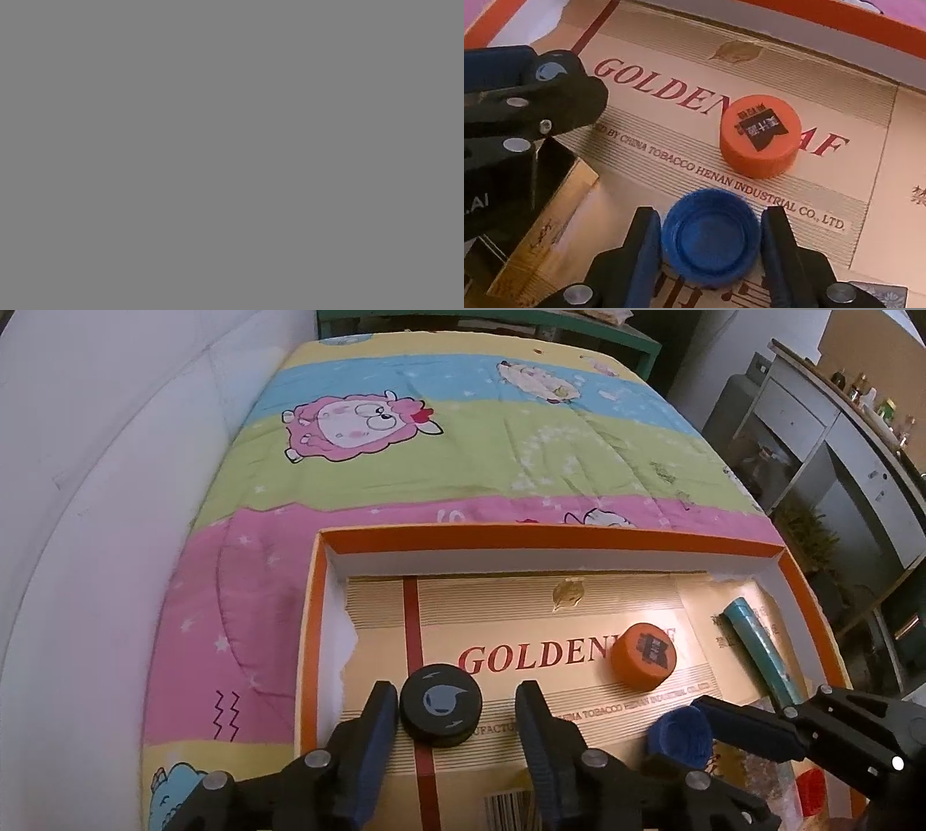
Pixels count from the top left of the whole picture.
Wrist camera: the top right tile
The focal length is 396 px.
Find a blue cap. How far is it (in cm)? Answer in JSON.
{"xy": [710, 242], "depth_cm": 12.0}
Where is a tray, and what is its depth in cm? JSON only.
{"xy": [881, 46], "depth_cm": 15.1}
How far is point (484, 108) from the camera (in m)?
0.097
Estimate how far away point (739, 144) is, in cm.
13.6
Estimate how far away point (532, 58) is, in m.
0.163
